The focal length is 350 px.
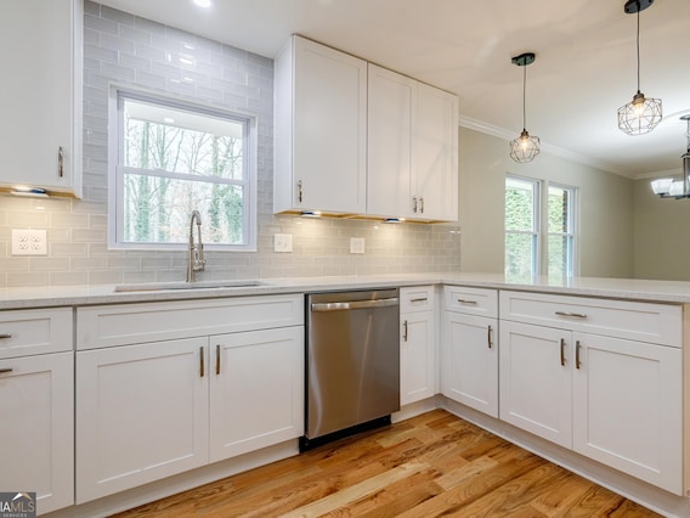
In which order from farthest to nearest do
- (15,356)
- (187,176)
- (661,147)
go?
(661,147)
(187,176)
(15,356)

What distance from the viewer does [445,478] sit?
1.74m

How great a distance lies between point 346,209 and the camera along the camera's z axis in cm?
239

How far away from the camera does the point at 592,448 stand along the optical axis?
1670 mm

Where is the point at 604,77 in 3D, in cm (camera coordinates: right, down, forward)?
(194, -136, 262)

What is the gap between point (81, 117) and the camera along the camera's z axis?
1810 millimetres

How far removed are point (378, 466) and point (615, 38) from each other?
9.42ft

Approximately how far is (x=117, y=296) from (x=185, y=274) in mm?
690

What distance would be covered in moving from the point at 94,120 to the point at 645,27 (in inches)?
124

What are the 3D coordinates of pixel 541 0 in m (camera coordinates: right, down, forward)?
(1.03, -1.35, 1.84)

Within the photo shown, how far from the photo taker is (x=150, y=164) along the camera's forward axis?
2.09 m

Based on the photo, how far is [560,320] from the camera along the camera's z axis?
5.89 feet

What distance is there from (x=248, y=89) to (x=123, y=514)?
2.37m

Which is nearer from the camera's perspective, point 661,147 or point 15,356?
point 15,356

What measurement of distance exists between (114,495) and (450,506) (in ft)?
4.75

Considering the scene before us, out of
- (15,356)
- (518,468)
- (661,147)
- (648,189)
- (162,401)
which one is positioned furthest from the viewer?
(648,189)

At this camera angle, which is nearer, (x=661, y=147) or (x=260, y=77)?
(x=260, y=77)

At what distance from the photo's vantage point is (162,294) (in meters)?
1.53

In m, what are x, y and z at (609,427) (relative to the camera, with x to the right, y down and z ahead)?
(1.21, 0.77, 1.61)

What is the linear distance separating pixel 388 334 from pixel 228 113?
174 cm

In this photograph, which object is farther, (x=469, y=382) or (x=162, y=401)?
(x=469, y=382)

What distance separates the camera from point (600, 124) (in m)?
3.57

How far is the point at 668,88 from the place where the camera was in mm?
2790
